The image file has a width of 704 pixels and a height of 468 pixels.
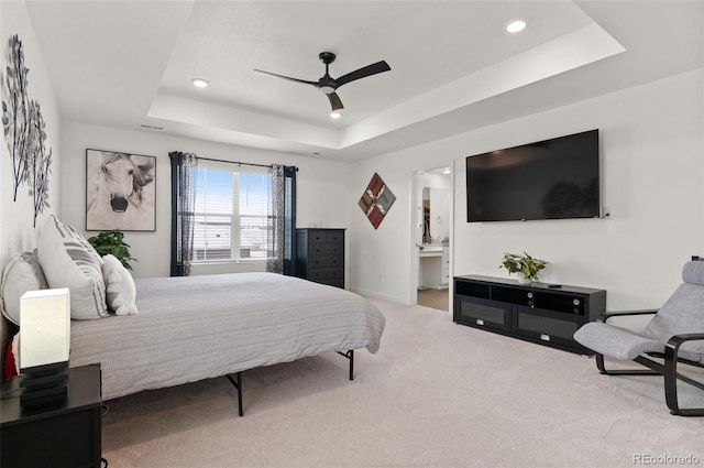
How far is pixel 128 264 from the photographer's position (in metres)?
4.56

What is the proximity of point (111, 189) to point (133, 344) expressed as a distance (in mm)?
3530

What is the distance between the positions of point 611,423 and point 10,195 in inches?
139

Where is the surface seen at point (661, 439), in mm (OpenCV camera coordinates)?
(1683, 1118, 1995)

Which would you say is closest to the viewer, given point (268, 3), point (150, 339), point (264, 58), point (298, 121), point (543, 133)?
point (150, 339)

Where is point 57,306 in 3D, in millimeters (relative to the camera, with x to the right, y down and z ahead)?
(-985, 243, 1229)

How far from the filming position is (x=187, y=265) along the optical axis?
512 centimetres

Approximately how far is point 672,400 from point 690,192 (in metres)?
1.85

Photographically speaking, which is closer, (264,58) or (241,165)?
(264,58)

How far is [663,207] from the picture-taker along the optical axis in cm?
324

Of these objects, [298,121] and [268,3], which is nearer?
[268,3]

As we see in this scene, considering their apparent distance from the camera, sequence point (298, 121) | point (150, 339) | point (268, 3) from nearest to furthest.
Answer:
point (150, 339)
point (268, 3)
point (298, 121)

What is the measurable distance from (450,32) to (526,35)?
24.8 inches

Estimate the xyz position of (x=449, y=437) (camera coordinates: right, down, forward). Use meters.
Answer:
(0.53, 1.11, 2.01)

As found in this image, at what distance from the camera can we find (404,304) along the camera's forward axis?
5738 millimetres

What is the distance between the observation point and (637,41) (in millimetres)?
2607

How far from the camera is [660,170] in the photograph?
10.7 feet

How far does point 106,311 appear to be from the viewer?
197 centimetres

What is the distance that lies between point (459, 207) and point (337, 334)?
3.02 metres

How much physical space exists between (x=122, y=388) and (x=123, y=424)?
0.43 m

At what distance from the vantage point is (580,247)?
3803 millimetres

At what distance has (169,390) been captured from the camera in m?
2.59
